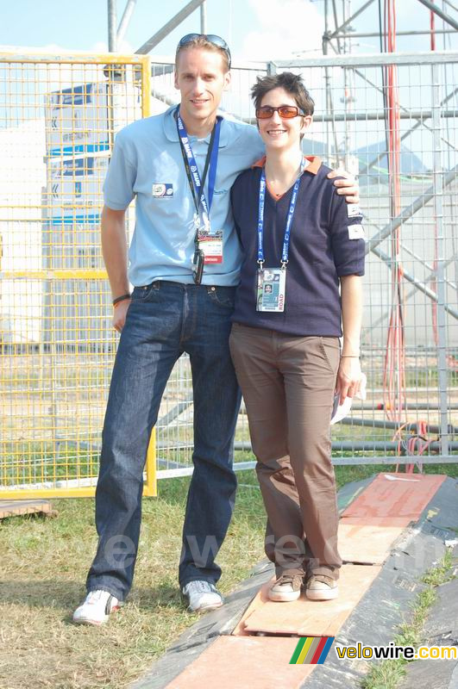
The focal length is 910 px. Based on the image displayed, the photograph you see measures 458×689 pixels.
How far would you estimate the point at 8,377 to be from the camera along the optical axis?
20.1 feet

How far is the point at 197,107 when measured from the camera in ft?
11.7

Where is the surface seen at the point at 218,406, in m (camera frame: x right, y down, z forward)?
(-0.04, 0.26, 3.77)

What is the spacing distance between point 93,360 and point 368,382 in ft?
16.0

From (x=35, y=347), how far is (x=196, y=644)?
14.9ft

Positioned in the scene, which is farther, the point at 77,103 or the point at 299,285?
the point at 77,103

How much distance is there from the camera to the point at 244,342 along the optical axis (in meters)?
3.54

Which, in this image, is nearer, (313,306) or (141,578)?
(313,306)

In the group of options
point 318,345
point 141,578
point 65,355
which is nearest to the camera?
point 318,345

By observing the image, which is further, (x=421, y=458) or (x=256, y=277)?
(x=421, y=458)

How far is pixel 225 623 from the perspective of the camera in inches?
135

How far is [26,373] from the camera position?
5598 mm

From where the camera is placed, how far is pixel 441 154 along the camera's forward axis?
6223mm

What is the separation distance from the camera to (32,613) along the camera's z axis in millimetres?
3818

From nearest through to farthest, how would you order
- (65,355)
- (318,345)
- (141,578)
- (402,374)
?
1. (318,345)
2. (141,578)
3. (65,355)
4. (402,374)

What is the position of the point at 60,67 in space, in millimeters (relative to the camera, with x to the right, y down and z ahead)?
(-971, -1600, 5234)

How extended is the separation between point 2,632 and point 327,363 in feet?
5.46

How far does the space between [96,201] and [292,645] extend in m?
3.10

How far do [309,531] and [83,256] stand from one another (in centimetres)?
238

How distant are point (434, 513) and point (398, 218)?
2202 millimetres

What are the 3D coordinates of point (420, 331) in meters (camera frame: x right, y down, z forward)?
(2.53, -0.18, 11.98)

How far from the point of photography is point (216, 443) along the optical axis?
12.4 feet

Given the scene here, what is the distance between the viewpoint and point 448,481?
5.84 metres
